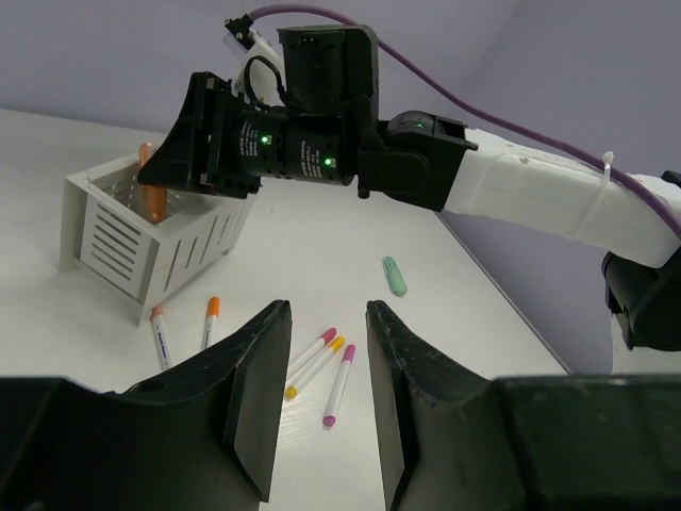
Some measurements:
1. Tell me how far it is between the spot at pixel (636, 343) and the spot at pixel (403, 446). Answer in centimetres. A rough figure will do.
37 cm.
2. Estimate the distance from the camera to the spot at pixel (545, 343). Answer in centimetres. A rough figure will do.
81 cm.
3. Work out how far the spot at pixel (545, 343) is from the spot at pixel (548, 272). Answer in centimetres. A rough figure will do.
15 cm.
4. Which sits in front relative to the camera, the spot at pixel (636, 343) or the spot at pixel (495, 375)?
The spot at pixel (636, 343).
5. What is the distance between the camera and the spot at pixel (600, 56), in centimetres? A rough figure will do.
76 cm.
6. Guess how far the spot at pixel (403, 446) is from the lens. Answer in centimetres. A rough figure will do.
7 cm.
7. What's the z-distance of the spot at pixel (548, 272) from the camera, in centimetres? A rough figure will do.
85 cm.
